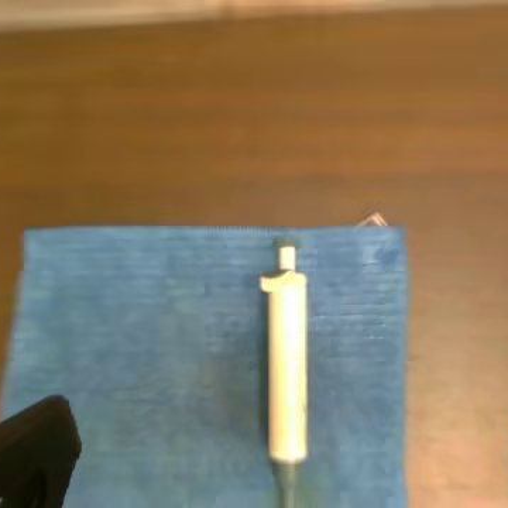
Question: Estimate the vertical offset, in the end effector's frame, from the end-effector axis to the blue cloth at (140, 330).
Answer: down by 122 millimetres

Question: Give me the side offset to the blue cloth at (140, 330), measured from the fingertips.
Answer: left by 118 millimetres

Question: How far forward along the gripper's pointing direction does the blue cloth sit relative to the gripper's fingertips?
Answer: 194 millimetres

